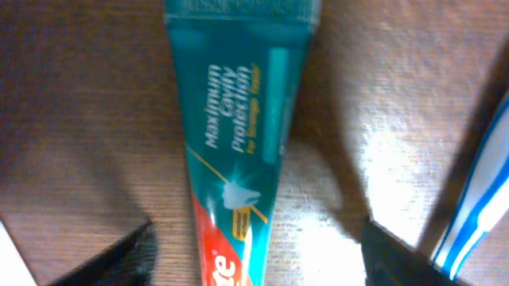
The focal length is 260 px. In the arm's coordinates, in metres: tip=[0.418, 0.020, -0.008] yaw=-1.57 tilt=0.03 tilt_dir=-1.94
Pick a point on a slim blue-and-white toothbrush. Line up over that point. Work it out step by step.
Slim blue-and-white toothbrush: at (483, 203)
Where the gripper would land: (251, 236)
Gap right in the picture: about 0.072 m
Gap up in the picture: about 0.021 m
Picture right, in the arm's axes = (cos(yaw), sin(yaw)) = (cos(-1.57), sin(-1.57)) = (0.001, -1.000)
Picture up, in the arm's axes = (-sin(yaw), cos(yaw)) = (1.000, 0.001)
Move = gap right * picture right + gap up * picture up = 0.072 * (0.001, -1.000) + 0.021 * (1.000, 0.001) = (0.021, -0.072) m
Target = tip + move = (0.418, 0.020) + (0.021, -0.072) = (0.439, -0.052) m
Distance to move = sqrt(0.021^2 + (-0.072)^2) = 0.075 m
Lined up before the move (within 0.02 m)? 0.075 >= 0.02, so no
